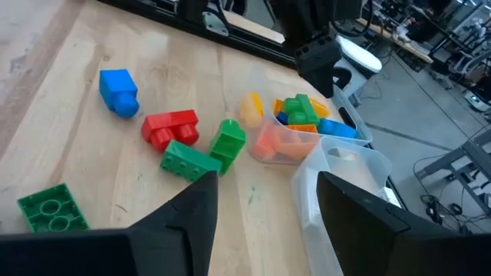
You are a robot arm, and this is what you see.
For horizontal centring in the image, the green brick @ (51, 211) has to move to the right.
Horizontal side of the blue brick @ (118, 89) where the fingertips appear: right
Gripper direction (vertical, image) to get away from the green brick @ (51, 211): up.
